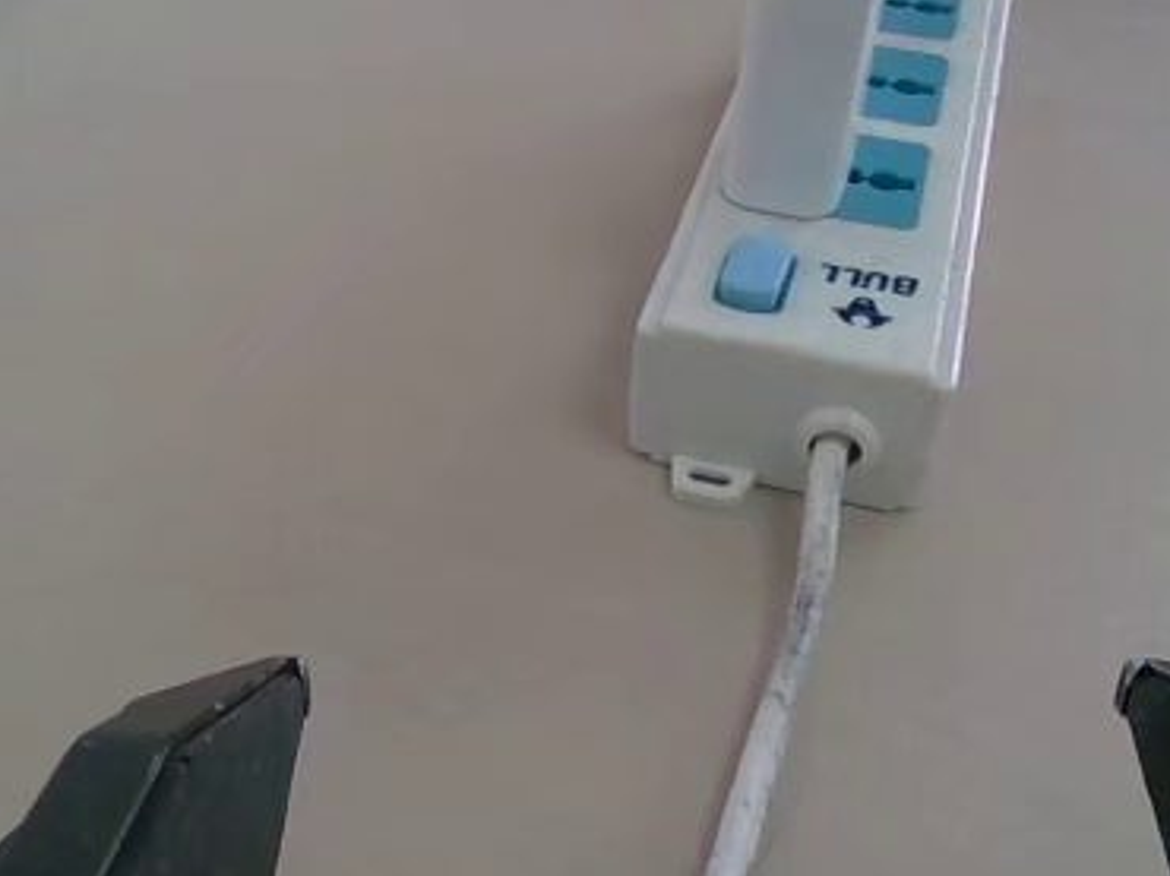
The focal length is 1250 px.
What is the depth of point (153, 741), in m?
0.077
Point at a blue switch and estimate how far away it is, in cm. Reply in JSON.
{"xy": [760, 264], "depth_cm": 22.3}
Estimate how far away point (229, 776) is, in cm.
8.4
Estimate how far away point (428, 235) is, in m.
0.291
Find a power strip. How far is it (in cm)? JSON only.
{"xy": [788, 333], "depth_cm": 21.6}
